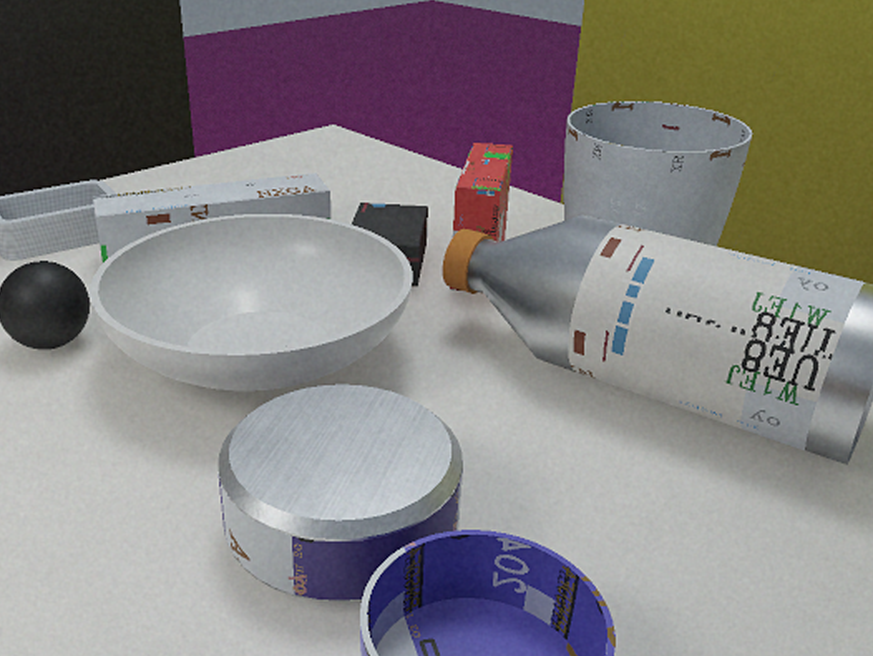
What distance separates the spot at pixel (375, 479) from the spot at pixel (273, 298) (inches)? 7.5
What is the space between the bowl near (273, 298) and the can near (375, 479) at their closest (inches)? 0.6
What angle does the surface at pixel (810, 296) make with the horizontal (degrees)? 20
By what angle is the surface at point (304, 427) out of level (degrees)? 0
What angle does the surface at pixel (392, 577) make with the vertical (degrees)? 1
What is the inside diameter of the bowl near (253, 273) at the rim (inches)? 5.5
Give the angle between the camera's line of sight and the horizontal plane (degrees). 29
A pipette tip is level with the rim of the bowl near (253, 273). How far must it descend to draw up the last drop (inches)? 1.5
